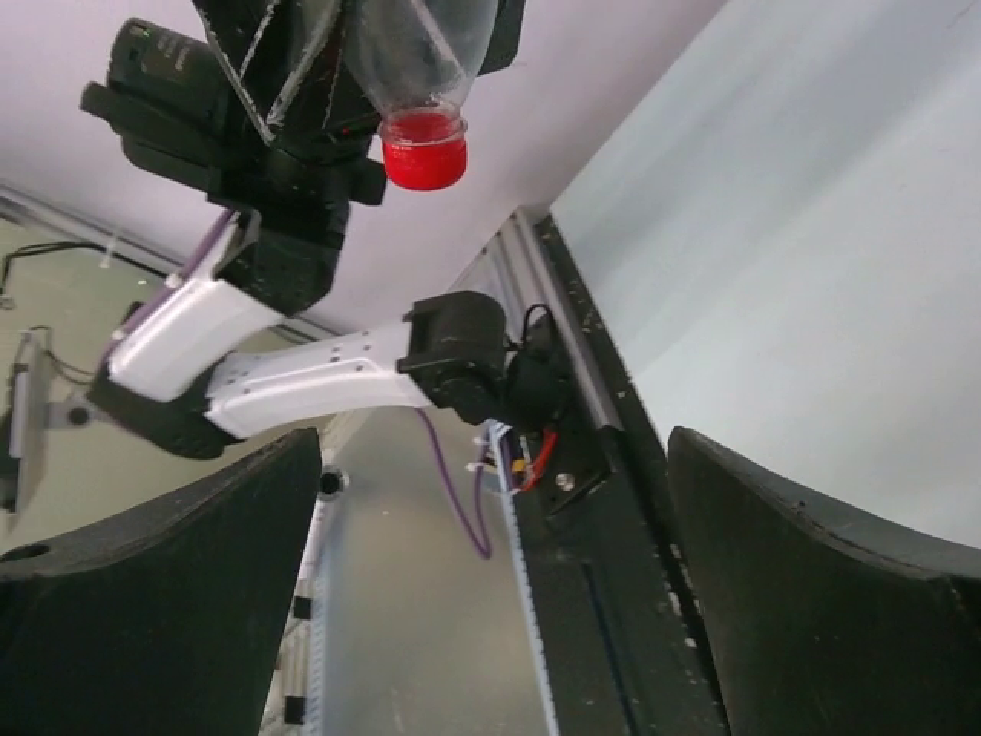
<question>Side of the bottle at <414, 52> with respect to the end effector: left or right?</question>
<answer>left</answer>
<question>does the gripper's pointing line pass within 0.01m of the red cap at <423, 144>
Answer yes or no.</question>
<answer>No.</answer>
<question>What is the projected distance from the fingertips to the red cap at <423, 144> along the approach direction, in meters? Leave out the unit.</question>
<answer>0.115</answer>
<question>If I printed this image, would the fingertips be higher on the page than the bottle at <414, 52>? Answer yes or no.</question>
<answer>No.</answer>
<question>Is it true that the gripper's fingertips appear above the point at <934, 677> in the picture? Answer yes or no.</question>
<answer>Yes.</answer>
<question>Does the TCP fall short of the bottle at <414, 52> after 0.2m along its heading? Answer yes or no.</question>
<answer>No.</answer>
